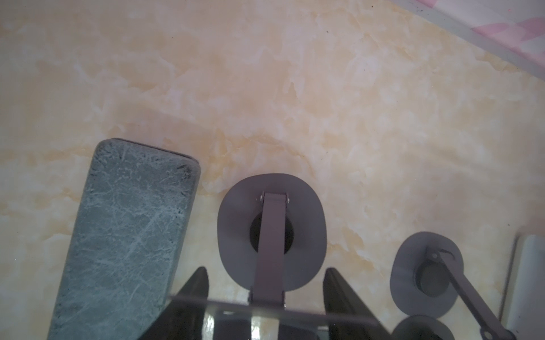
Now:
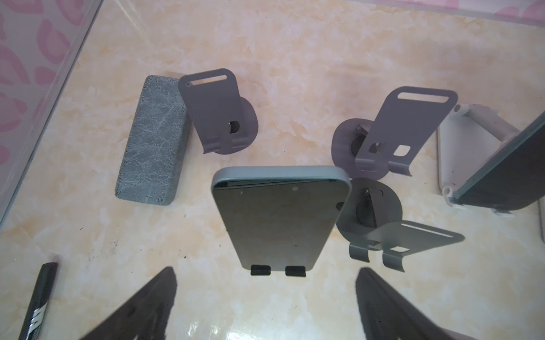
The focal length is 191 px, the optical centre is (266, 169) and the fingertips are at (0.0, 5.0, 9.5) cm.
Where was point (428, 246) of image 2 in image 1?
out of view
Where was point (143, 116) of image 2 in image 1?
[94, 231]
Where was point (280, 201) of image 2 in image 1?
out of view
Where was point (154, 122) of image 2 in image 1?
[118, 246]
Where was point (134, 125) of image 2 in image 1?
[74, 251]
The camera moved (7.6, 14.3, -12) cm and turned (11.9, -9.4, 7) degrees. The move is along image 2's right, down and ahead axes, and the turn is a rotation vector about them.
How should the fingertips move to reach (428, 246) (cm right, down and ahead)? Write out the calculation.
In image 1: out of view, so can't triangulate
Depth by eye ≈ 17.2 cm
Right of the camera ≈ 14.7 cm
Down from the camera ≈ 6.5 cm
Offset = (right, down, depth) − fingertips = (14.7, 6.5, 17.2) − (0.0, 5.0, 9.5) = (14.7, 1.5, 7.7) cm
Would the fingertips close on that exact spot? no
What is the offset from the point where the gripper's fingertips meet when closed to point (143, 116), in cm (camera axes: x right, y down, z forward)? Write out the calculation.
In image 1: (94, 231)
Lens distortion: small
Corrected for the turn = (94, 231) rotated by (-11.9, 9.4, -7) degrees = (141, 287)
Shift in y = 287 − 116 = 171 px
Pixels from centre = 287 − 169 = 118 px
Depth = (focal length × move down − pixels from centre × move ahead) ÷ shift = (191 × 14.3 − 118 × (-12)) ÷ 171 = (2731.3 − (-1416)) ÷ 171 = 4147.3 ÷ 171 = 24.3 cm
Right of the camera ≈ -15.6 cm
Down from the camera ≈ -6.4 cm
Offset = (right, down, depth) − fingertips = (-15.6, -6.4, 24.3) − (0.0, 5.0, 9.5) = (-15.6, -11.4, 14.8) cm
Would the fingertips close on that exact spot? no
